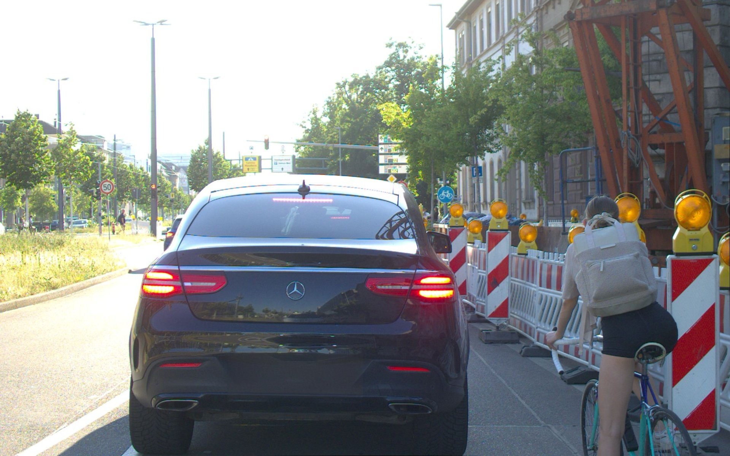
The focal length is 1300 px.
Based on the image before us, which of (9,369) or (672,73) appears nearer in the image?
(9,369)

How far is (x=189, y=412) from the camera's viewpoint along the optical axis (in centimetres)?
716

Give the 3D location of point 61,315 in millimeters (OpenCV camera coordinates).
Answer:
(-4213, 1285, 18229)

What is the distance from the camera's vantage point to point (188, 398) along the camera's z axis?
704 centimetres

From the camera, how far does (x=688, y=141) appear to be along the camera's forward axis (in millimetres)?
15732

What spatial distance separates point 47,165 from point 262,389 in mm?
45535

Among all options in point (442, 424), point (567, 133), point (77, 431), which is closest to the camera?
point (442, 424)

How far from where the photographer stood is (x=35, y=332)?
51.6 ft

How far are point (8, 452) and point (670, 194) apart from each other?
392 inches

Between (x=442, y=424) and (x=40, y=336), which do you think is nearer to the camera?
(x=442, y=424)

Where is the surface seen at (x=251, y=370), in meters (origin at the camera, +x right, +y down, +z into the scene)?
(-0.59, 0.77, 6.84)

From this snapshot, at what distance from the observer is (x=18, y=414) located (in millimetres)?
9502

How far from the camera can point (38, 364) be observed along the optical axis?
12467mm

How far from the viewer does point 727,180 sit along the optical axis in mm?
15084

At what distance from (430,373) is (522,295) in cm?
867

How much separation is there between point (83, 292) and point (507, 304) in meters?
10.1

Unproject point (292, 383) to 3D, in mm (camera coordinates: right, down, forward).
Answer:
(-374, 844, 6924)

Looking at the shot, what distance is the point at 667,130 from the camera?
17638 mm

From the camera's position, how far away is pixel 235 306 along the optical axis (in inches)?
275

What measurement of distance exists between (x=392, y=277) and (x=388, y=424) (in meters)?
1.28

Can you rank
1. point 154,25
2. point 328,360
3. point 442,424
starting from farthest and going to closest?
point 154,25 > point 442,424 > point 328,360

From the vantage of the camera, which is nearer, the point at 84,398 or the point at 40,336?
the point at 84,398

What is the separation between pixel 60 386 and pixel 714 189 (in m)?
7.99
